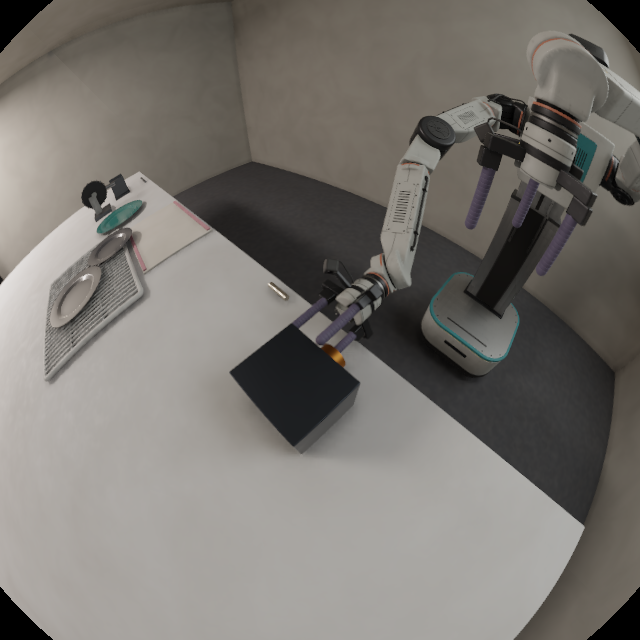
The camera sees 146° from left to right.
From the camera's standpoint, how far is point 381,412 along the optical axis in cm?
42.2

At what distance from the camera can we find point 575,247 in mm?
1046

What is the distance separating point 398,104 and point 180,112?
2613mm

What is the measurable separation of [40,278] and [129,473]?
140.4cm

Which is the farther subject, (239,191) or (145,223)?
(239,191)

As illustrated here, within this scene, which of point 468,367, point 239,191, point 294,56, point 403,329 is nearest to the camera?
point 468,367

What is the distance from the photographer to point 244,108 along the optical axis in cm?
255.8

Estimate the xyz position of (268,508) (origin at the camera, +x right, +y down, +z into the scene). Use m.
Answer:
(-0.085, 0.309, 0.325)

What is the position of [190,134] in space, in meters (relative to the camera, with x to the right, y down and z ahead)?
(-1.696, -2.429, 2.346)

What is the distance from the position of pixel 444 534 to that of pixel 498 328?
3.672 feet

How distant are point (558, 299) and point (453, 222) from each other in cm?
110.8

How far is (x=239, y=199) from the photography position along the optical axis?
2447 mm

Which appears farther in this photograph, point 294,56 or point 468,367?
point 294,56

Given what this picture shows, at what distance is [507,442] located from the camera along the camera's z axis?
95.7cm

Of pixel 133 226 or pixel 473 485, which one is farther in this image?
pixel 133 226

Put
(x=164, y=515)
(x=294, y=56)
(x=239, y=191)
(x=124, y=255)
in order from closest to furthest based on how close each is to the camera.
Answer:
(x=164, y=515) < (x=124, y=255) < (x=294, y=56) < (x=239, y=191)

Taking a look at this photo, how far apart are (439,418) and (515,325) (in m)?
1.091

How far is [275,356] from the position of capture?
0.373 metres

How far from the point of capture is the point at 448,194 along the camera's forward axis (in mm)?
1666

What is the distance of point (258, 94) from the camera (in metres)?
2.220

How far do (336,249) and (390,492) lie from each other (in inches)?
67.33

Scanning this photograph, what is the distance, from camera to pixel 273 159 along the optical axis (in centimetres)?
293.6

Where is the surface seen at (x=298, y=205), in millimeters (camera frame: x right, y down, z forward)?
(-210, -1119, 2275)
